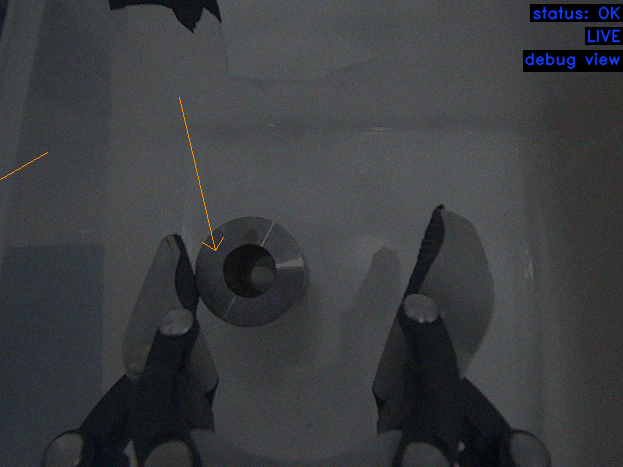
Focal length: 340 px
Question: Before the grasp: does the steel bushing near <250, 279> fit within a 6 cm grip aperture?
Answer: Yes

